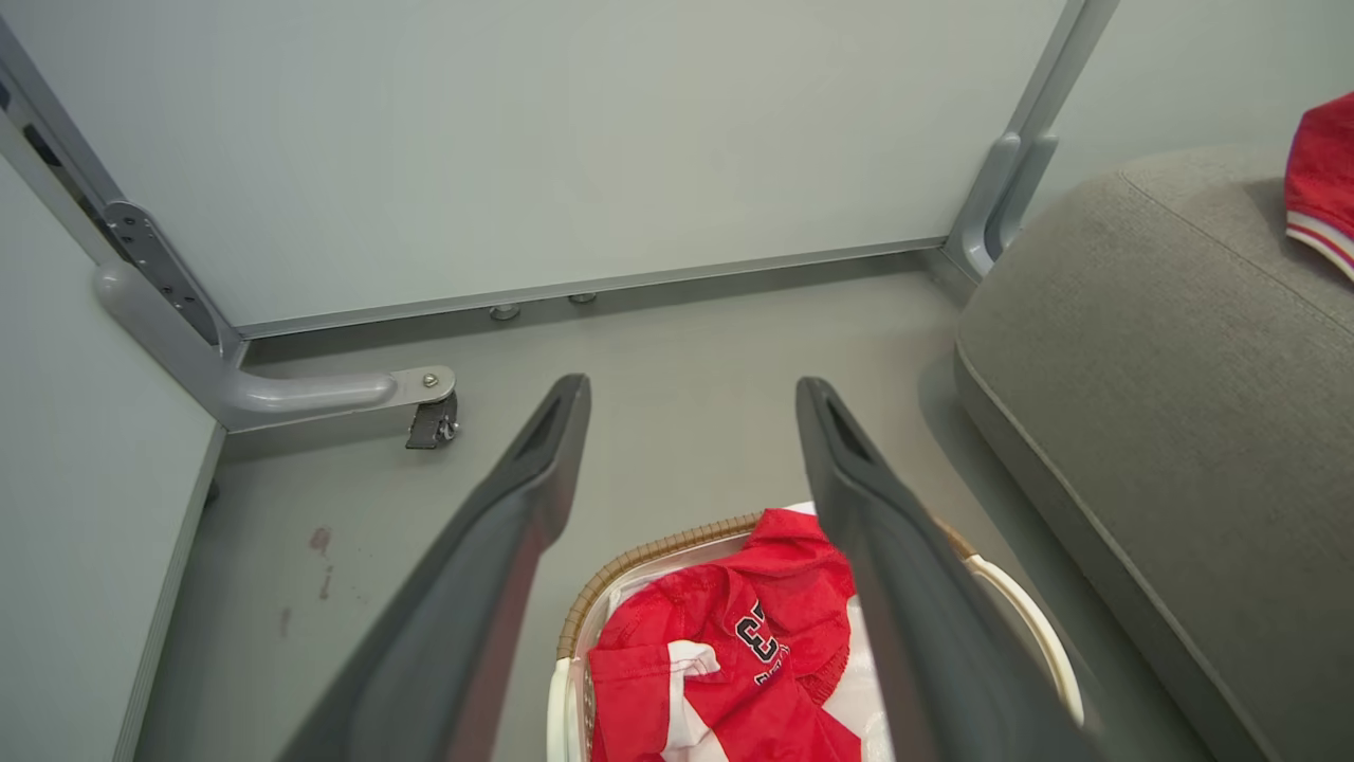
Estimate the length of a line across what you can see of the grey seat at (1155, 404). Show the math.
Physical size ≈ 42.5 cm
Edge pixels: (1155, 157), (1155, 671)
Size in the image = 671 - 157 = 514 px
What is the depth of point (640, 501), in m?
0.533
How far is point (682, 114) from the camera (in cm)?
52.4
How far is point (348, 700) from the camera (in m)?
0.050
